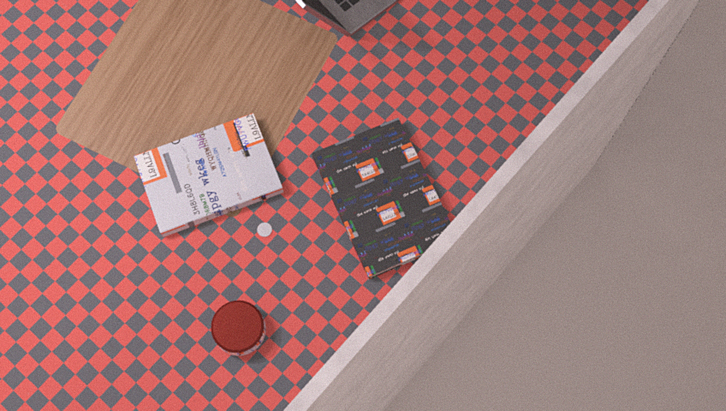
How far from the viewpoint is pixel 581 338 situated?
7.530 feet

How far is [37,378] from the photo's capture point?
1.500m

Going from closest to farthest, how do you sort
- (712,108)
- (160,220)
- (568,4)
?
(160,220), (568,4), (712,108)

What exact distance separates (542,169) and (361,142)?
0.328 m

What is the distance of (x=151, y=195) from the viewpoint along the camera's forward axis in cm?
157.2

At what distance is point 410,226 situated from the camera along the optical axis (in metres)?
1.558

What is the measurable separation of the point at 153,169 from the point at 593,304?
1.221 metres

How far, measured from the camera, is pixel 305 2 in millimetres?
1495

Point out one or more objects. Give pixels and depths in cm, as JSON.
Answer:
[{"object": "can", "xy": [238, 328], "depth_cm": 148.9}]

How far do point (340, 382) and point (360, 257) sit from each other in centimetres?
38.2

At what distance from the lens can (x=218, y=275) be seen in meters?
1.553

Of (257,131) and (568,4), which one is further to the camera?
(568,4)

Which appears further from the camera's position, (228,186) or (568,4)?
(568,4)

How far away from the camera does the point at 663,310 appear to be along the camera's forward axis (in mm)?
2317

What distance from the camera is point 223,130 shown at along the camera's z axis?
63.38 inches

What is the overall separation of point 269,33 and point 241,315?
0.527 metres

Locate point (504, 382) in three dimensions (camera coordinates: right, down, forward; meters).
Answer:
(0.342, 0.427, 2.262)

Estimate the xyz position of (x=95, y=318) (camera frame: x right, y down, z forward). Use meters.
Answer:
(-0.437, 0.184, 1.531)
